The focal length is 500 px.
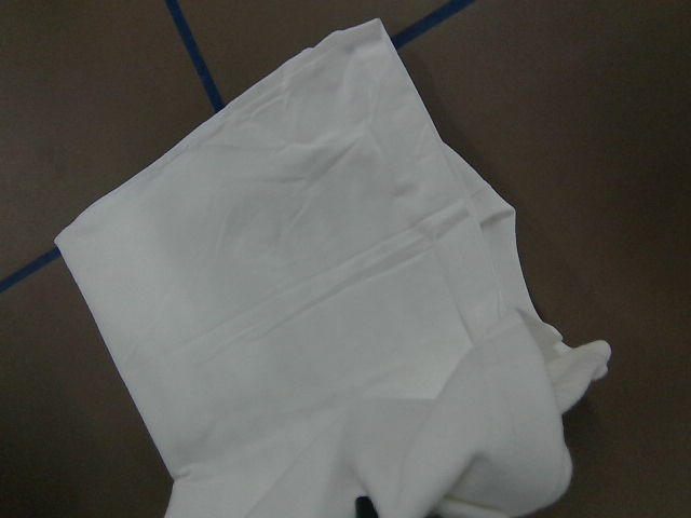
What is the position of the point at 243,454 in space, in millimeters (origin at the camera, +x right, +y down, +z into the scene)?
(-82, 157, 396)

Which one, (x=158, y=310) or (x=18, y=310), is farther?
(x=18, y=310)

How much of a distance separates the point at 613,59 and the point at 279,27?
0.796 feet

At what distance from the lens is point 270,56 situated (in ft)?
1.293

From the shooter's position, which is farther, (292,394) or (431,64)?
(292,394)

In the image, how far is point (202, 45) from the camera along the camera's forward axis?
1.354ft

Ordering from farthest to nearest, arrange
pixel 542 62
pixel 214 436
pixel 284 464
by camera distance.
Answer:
pixel 214 436
pixel 284 464
pixel 542 62

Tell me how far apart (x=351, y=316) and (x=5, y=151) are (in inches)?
14.80

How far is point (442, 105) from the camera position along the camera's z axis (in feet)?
1.166

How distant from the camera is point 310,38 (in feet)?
1.260

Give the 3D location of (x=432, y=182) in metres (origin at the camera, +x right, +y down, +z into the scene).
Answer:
(0.060, -0.052, 0.349)

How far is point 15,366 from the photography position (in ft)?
1.550

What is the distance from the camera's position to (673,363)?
314 millimetres

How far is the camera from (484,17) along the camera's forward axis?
13.72 inches

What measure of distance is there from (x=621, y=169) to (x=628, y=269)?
0.065m

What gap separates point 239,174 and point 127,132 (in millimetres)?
120

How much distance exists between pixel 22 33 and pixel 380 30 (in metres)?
0.354

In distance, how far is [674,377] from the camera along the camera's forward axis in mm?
314

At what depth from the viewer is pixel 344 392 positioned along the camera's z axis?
1.211 feet

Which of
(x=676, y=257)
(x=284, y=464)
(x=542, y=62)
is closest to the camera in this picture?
(x=676, y=257)

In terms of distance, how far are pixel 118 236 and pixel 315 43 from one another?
0.761 feet

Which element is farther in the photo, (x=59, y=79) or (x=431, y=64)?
(x=59, y=79)

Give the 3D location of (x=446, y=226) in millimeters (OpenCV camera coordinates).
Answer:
(69, -22, 347)
